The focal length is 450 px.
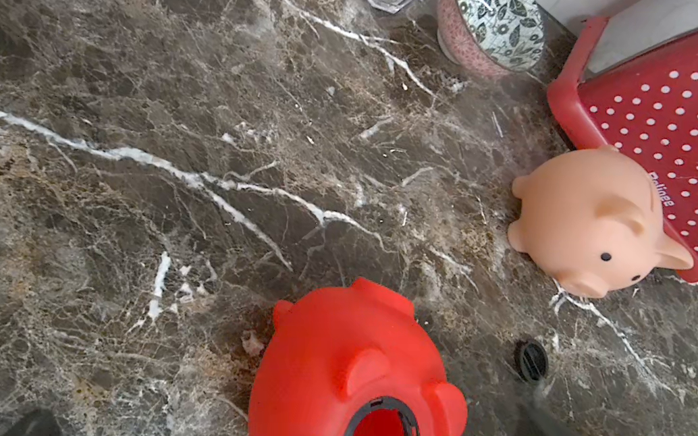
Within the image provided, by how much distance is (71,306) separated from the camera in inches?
9.65

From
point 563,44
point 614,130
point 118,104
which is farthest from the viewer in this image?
point 563,44

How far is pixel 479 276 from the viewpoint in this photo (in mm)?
431

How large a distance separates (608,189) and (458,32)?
17.1cm

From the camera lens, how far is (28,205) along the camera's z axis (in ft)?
0.79

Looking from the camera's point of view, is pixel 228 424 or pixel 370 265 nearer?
pixel 228 424

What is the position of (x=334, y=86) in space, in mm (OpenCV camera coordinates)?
(-15, -106, 382)

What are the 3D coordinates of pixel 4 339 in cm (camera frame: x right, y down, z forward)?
(-18.6, 6.2, 22.5)

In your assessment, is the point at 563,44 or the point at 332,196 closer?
the point at 332,196

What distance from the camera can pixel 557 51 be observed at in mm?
585

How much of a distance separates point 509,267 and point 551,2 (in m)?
0.37

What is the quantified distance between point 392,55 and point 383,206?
142 millimetres

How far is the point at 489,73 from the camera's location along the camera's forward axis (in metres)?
0.43

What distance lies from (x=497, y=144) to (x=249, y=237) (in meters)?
0.29

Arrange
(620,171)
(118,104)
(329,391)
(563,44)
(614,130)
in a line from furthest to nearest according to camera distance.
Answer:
(563,44) > (614,130) > (620,171) > (118,104) > (329,391)

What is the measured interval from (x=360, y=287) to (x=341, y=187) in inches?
4.42

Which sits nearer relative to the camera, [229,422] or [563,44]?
[229,422]

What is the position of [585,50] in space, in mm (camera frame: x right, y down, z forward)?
(260, -179, 542)

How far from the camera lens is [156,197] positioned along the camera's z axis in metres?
0.28

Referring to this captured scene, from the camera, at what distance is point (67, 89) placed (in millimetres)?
262

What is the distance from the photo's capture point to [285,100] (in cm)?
35.2

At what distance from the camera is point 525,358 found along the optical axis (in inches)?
17.18

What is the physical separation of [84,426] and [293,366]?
0.12m
